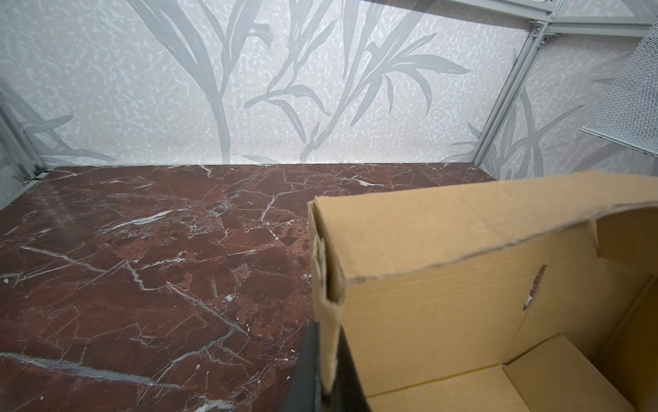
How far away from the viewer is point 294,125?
0.611m

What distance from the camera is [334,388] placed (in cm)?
6.3

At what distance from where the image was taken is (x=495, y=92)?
69.8cm

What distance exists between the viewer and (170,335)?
0.272m

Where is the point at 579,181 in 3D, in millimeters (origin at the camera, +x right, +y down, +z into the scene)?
(121, -11, 111)

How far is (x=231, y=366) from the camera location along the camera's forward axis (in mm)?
255

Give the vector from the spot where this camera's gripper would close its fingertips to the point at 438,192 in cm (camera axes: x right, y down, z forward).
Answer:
(4.6, -5.6, 0.1)

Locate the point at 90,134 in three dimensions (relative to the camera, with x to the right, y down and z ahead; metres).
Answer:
(-0.523, -0.144, 0.508)

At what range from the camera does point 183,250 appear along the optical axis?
1.199 feet

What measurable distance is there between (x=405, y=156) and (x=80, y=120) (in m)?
0.820

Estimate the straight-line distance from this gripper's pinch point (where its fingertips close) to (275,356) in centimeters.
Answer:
21.5

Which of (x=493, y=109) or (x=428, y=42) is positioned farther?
(x=493, y=109)

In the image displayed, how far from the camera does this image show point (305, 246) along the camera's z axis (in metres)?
0.401

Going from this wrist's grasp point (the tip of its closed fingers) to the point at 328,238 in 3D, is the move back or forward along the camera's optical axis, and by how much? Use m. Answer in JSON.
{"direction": "back", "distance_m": 0.021}

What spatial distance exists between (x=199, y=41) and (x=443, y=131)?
27.09 inches

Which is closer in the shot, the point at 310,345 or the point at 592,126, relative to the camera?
the point at 310,345

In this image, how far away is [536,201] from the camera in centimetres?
9.6

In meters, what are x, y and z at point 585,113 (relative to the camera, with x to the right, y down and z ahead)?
(0.612, -0.202, 0.549)

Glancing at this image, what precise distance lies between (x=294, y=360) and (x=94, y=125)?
617 millimetres

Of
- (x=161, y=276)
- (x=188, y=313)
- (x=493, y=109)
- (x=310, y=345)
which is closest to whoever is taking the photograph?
(x=310, y=345)

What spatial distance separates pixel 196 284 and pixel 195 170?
0.309m

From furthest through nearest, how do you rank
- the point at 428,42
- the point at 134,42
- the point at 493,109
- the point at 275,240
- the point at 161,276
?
the point at 493,109
the point at 428,42
the point at 134,42
the point at 275,240
the point at 161,276

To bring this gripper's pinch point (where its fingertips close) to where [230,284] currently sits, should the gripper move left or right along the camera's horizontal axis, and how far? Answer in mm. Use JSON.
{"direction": "left", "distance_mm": 138}

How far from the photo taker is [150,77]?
480mm

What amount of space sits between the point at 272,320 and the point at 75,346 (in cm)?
20.9

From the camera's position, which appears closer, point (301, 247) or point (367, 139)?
point (301, 247)

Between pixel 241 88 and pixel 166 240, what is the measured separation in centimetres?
34.9
